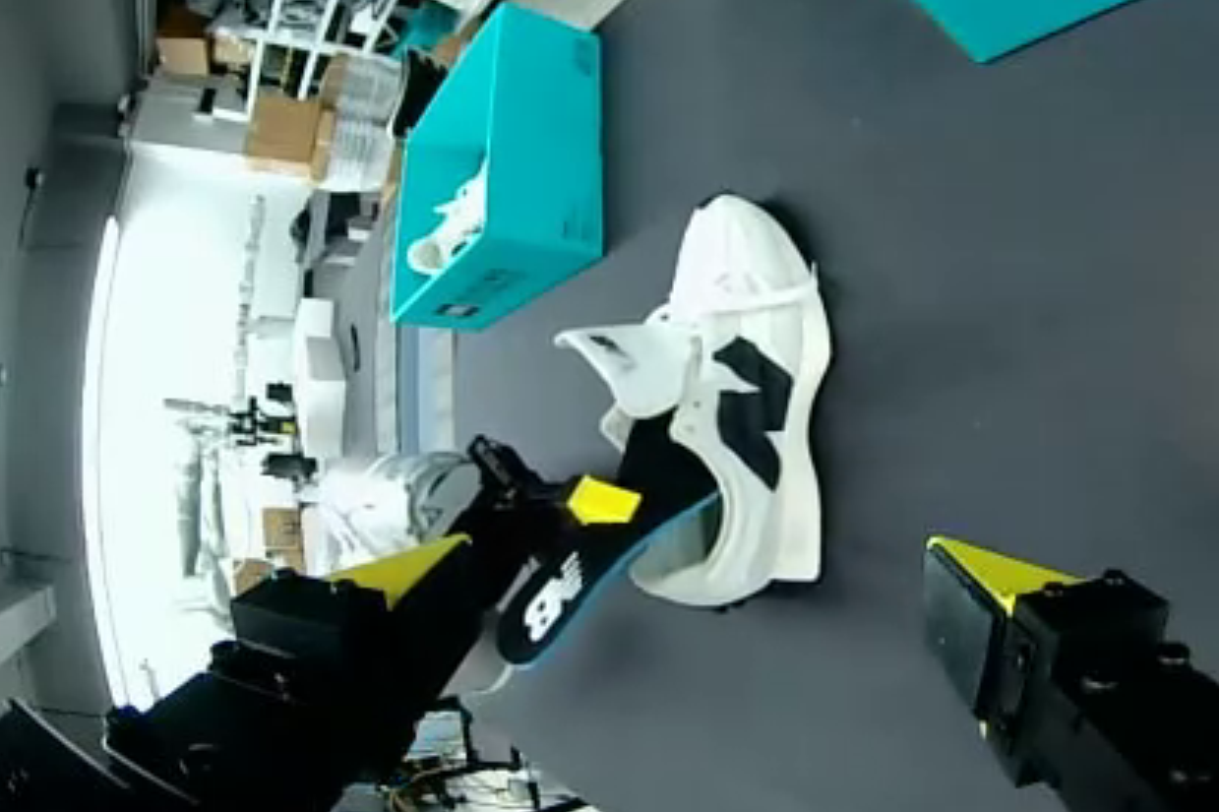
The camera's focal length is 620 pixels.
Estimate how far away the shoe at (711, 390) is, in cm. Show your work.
Physical span ≈ 21.7 cm
Edges: (676, 279), (771, 580)
Span in pixels = √((771 - 676)² + (580 - 279)²) = 316 px
Distance from the camera = focal length × physical span / span in pixels = 620 × 21.7 / 316 = 42.6 cm
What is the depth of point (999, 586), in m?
0.082
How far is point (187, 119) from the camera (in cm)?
347.5
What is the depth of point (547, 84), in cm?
64.1
